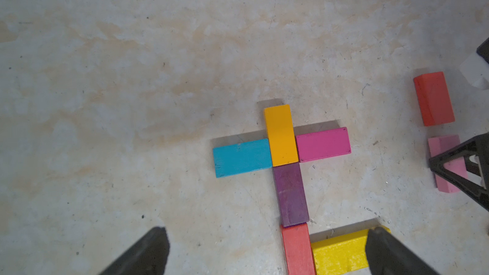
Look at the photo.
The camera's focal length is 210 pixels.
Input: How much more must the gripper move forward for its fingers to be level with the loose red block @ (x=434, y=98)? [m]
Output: 0.164m
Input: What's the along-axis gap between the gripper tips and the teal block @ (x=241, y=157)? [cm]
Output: 11.1cm
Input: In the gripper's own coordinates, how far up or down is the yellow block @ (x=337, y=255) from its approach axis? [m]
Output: 0.131m down
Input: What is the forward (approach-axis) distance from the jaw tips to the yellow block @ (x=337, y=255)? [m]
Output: 0.067m
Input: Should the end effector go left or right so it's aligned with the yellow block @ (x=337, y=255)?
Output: Right
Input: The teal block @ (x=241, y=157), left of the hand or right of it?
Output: Left
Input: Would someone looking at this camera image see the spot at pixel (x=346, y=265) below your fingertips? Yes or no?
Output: Yes
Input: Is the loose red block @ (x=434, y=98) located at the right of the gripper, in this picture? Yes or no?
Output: Yes
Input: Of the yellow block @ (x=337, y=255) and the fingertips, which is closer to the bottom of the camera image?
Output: The yellow block @ (x=337, y=255)
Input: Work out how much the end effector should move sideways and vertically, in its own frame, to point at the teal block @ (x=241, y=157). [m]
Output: 0.019m left / 0.047m down
